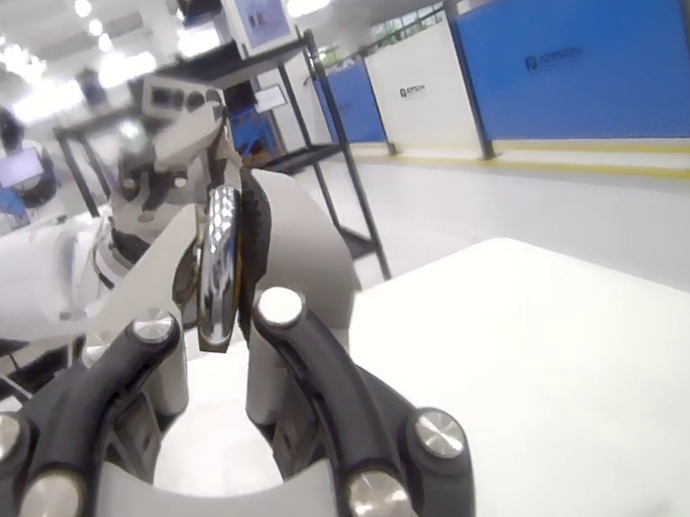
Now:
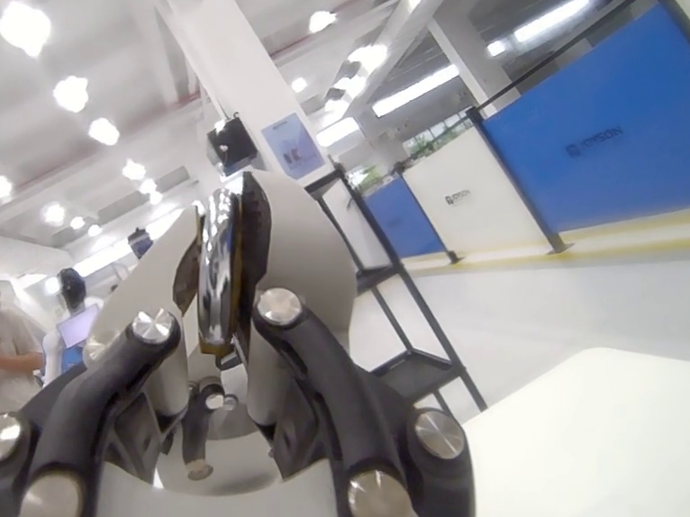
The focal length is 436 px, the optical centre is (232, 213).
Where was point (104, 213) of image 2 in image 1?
[45, 51]
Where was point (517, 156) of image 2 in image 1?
[478, 59]
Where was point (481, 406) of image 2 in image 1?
[386, 277]
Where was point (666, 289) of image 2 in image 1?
[570, 206]
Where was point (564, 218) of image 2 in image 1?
[503, 127]
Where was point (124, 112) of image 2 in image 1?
out of view
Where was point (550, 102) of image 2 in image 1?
[526, 9]
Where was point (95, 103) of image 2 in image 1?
out of view
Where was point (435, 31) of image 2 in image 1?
out of view
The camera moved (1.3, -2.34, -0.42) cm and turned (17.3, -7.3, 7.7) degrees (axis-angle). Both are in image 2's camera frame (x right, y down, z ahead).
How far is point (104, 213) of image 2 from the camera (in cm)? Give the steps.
Match in image 1: (45, 51)
Lens distortion: small
Corrected for the turn = (45, 51) rotated by (-17.3, 7.3, -7.7) degrees = (106, 213)
Disparity in x = 106 - 104 = 2 px, too small to triangulate
Depth by eye ~ 737.4 cm
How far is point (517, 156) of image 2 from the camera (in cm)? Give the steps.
Match in image 1: (478, 59)
Lens distortion: too large to triangulate
Depth by eye ~ 276.5 cm
